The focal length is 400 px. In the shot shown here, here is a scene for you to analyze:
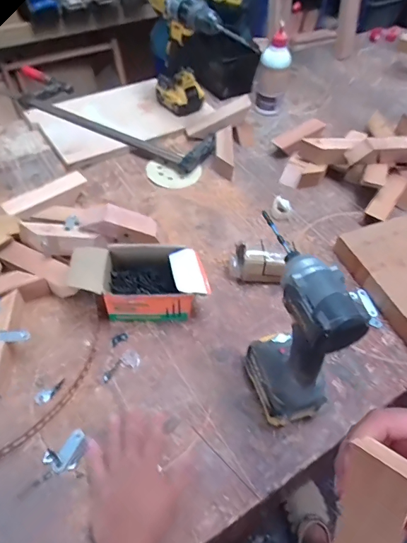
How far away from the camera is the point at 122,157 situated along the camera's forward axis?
917mm

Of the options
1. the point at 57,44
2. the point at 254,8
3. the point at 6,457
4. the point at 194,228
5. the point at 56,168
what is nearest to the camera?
the point at 6,457

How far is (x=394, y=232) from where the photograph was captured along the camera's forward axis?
0.743 m

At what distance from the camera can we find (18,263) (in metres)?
0.675

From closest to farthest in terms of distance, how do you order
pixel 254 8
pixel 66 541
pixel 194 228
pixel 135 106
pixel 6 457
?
pixel 66 541, pixel 6 457, pixel 194 228, pixel 135 106, pixel 254 8

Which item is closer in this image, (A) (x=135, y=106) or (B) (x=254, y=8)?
(A) (x=135, y=106)

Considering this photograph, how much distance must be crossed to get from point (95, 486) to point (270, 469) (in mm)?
221

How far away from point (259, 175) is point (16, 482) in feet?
2.392

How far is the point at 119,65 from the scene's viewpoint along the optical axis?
2.079 metres

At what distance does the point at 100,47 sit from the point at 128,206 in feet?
5.121

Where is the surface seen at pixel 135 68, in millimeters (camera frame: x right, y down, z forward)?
(-350, -1041, 2070)

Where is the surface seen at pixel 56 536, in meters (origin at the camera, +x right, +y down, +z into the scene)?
(-0.170, 0.306, 0.464)

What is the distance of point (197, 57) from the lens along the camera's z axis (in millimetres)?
1165

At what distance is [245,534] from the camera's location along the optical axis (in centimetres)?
116.9

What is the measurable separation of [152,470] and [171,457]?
4.3 cm

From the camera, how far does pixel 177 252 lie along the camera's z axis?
64.5 centimetres

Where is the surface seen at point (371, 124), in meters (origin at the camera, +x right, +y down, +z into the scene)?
(0.415, -0.364, 1.000)

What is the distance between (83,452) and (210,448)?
165 millimetres

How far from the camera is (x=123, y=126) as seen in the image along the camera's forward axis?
1.024 m

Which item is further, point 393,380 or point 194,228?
point 194,228

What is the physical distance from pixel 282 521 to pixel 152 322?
2.922 ft

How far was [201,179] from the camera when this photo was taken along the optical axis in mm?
891

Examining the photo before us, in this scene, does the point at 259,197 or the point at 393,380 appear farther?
the point at 259,197
